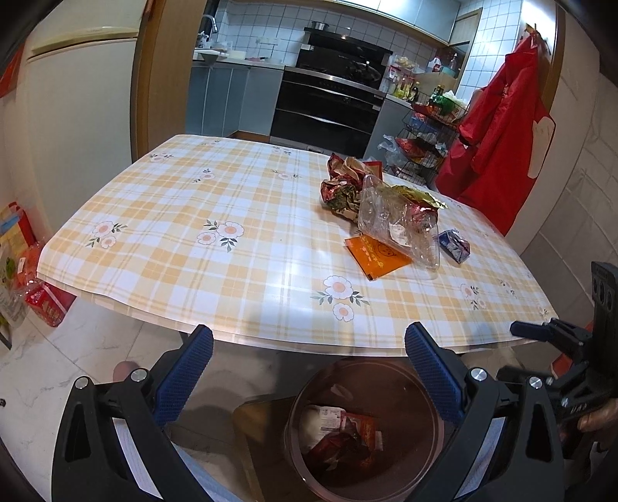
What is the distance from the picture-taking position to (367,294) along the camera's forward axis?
30.5 centimetres

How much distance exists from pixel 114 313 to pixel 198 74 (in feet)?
4.221

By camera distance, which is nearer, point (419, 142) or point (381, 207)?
point (381, 207)

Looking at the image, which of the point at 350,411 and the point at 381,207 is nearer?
the point at 381,207

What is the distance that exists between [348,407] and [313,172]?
0.570 m

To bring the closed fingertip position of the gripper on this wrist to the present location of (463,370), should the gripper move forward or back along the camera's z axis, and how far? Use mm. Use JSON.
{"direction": "back", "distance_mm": 64}

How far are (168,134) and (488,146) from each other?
135.0cm

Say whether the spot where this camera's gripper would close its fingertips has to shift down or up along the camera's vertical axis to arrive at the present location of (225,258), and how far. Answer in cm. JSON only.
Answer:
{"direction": "up", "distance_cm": 3.2}

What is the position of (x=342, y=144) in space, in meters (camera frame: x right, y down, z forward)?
(0.322, -1.046, 2.023)

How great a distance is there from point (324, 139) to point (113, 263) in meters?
2.131

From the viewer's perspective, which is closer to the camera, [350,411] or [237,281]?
[237,281]

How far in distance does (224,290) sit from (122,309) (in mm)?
128

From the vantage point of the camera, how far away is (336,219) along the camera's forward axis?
1.365 ft

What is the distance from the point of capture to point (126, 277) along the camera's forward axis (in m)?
0.224

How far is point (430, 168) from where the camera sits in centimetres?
144.9

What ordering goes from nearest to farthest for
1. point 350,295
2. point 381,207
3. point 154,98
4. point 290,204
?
point 350,295 < point 381,207 < point 290,204 < point 154,98

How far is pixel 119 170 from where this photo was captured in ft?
2.217

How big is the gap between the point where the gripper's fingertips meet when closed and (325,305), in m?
0.149

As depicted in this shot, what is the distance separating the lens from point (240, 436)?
0.427 metres

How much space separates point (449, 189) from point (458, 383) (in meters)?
1.149

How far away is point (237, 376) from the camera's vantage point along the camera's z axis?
2.044ft

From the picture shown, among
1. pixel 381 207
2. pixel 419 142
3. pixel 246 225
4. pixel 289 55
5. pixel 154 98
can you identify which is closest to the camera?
pixel 246 225

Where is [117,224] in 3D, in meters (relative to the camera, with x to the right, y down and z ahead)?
(-0.291, -0.049, 0.276)

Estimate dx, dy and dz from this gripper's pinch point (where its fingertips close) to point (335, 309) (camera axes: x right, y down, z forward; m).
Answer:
(0.033, 0.027, 0.144)

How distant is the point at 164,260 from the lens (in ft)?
0.854

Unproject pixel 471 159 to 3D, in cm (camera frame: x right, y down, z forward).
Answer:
(71.0, -42.3, 78.8)

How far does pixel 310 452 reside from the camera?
1.260ft
